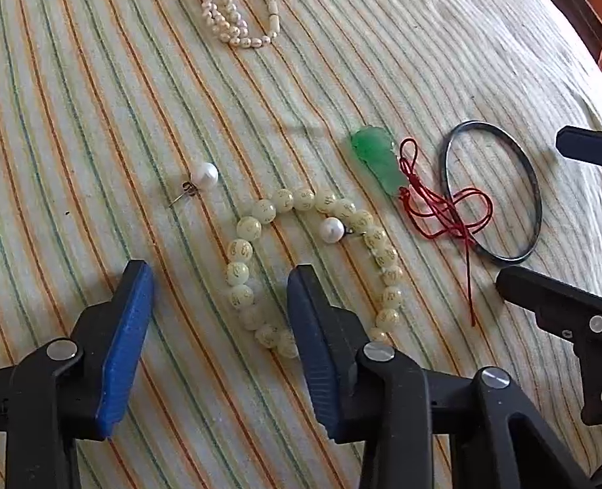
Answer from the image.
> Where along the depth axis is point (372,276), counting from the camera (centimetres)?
13.9 cm
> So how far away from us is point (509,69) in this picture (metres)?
0.209 m
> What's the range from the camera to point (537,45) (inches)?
9.4 in
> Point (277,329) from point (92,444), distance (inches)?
2.6 in
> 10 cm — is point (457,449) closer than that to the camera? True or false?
True
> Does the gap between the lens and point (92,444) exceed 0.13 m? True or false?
False
